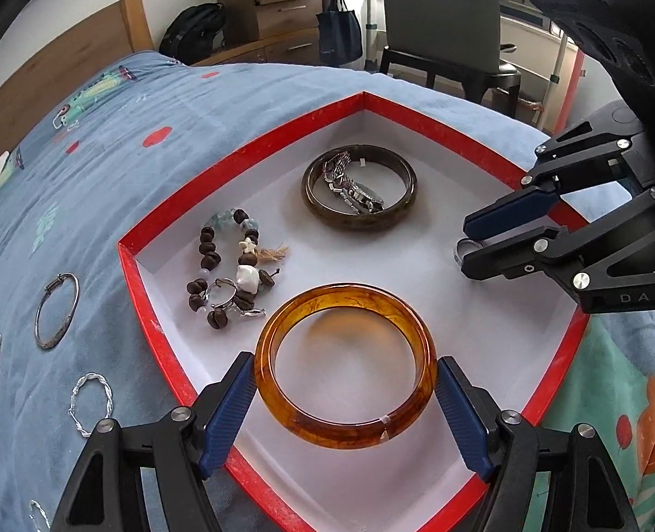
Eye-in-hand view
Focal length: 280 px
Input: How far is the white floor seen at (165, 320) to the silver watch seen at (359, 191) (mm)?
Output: 136mm.
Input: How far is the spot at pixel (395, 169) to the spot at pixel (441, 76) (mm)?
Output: 819mm.
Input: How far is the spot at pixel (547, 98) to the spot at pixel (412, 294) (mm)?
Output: 1408mm.
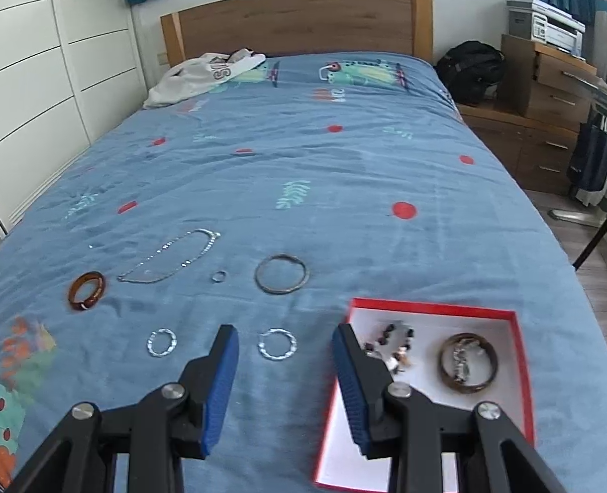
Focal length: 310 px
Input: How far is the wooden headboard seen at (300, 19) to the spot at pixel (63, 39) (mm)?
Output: 1258mm.
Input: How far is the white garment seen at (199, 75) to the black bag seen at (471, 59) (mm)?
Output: 1349mm.
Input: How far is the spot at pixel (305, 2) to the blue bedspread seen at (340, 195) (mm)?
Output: 1416mm.
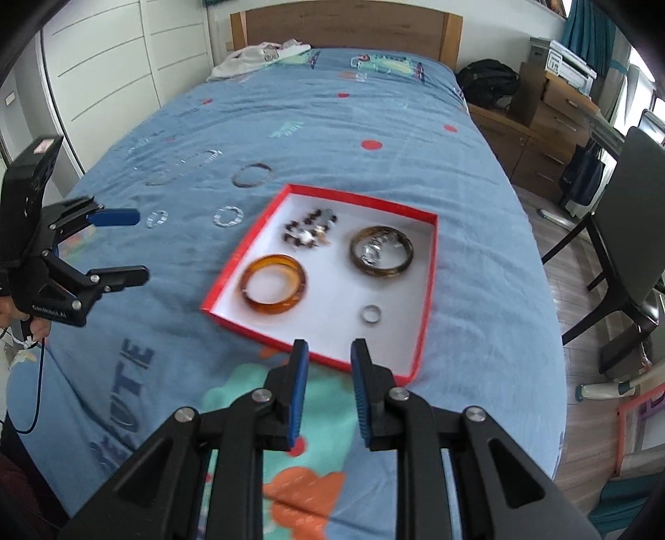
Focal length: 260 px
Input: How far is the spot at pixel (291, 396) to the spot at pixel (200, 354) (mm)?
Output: 203mm.
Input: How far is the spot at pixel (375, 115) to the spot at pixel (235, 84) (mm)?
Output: 785mm.
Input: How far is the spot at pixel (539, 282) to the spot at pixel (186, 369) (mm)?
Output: 472mm.
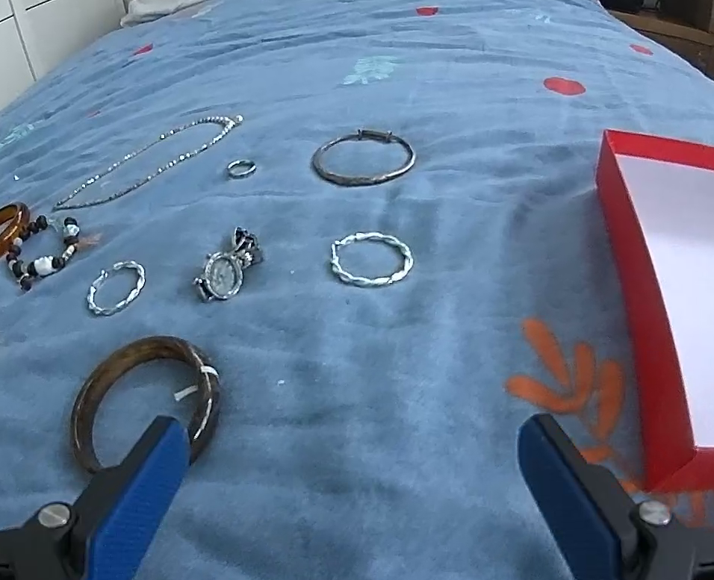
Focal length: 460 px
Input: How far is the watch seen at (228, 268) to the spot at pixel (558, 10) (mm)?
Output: 832mm.
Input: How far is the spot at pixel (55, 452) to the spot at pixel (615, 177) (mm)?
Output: 311mm.
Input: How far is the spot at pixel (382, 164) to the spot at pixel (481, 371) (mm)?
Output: 176mm.
